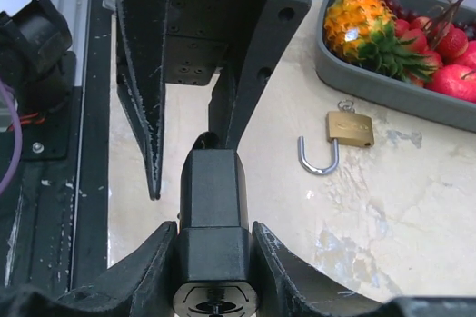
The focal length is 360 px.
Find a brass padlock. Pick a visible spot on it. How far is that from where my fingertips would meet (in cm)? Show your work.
Where the fingertips would meet: at (216, 230), depth ~ 14.9 cm
Brass padlock: at (351, 127), depth ~ 51.8 cm
Ahead = object depth - fingertip depth = 51.8 - 14.9 = 36.9 cm
Right of the fingertips ~ 19.2 cm
Down from the fingertips ~ -10.4 cm
Straight-line distance = sqrt(ahead**2 + right**2 + down**2) = sqrt(36.9**2 + 19.2**2 + (-10.4)**2) = 42.9 cm
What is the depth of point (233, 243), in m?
0.114
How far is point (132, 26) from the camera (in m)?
0.149
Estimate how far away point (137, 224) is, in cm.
42.9
